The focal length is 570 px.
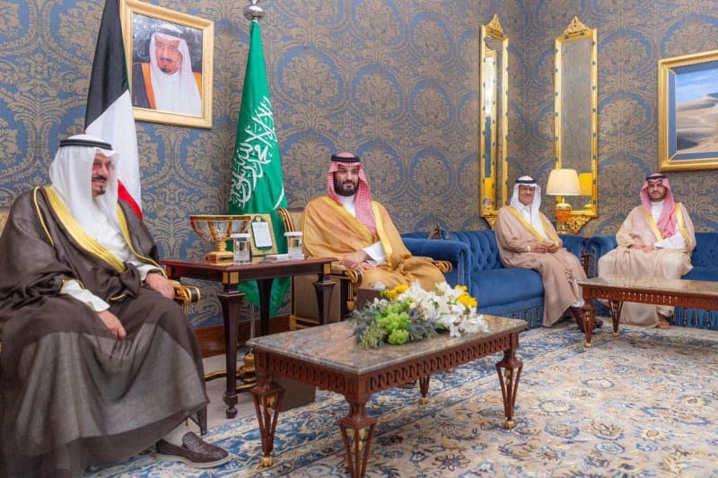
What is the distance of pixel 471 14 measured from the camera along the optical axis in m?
7.24

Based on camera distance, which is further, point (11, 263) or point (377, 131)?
point (377, 131)

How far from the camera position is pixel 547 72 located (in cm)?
797

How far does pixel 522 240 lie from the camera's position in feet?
20.2

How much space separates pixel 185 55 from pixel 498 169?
455 cm

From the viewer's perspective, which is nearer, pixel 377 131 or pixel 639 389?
pixel 639 389

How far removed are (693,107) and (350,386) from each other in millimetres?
6419

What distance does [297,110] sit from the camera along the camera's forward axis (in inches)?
208

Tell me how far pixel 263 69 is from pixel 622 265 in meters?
4.28

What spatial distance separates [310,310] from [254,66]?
6.53 ft

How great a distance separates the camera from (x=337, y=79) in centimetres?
559

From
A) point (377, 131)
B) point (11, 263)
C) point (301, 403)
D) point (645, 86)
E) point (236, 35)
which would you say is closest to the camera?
point (11, 263)

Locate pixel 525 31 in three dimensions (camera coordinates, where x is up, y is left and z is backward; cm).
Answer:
(295, -237, -814)

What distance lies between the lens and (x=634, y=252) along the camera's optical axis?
6160 millimetres

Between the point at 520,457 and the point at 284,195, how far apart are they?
2.81 m

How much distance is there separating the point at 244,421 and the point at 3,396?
1196 millimetres

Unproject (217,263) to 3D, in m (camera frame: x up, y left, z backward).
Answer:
(-0.15, 0.85, -3.44)

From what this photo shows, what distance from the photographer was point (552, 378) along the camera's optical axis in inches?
152

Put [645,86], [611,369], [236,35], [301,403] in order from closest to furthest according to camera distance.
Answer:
[301,403]
[611,369]
[236,35]
[645,86]

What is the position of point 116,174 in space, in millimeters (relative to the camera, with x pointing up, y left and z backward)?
(350, 1314, -3100)

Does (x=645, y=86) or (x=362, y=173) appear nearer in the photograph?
(x=362, y=173)

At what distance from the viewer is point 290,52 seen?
5.21 meters

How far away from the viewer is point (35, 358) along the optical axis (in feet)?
7.42
